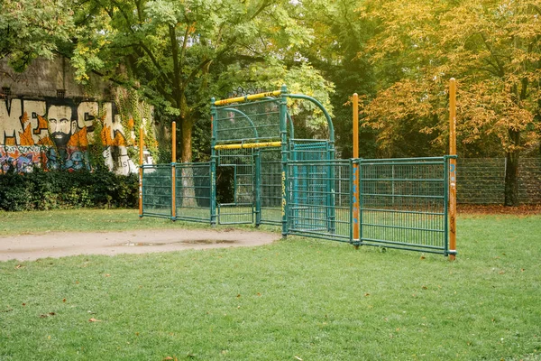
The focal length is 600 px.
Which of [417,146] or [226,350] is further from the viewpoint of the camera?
[417,146]

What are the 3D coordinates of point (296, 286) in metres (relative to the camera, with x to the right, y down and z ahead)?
(0.31, 1.29, 7.34)

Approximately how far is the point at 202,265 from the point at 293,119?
65.3ft

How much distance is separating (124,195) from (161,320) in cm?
1788

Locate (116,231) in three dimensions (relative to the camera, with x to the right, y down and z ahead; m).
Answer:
(-3.63, 1.20, 14.23)

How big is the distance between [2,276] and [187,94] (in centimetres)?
1862

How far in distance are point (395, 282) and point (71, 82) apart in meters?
19.1

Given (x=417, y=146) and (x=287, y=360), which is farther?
(x=417, y=146)

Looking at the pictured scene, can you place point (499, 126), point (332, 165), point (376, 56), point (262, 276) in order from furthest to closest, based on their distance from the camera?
point (376, 56)
point (499, 126)
point (332, 165)
point (262, 276)

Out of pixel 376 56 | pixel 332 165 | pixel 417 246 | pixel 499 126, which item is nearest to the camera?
pixel 417 246

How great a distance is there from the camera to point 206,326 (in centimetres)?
561

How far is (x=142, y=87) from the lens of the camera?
2272 centimetres

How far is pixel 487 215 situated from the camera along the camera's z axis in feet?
63.2

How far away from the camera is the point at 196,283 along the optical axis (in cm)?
749

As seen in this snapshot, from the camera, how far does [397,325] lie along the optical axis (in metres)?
5.61

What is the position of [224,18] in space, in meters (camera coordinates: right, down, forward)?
(-1.51, -5.27, 19.62)

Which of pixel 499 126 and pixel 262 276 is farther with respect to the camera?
pixel 499 126

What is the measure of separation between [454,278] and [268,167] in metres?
7.48

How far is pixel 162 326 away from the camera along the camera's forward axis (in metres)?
5.61

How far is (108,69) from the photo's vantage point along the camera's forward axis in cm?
2267

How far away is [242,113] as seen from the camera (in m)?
14.4

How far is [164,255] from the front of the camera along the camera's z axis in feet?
32.3

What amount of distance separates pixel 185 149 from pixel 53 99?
5304 mm
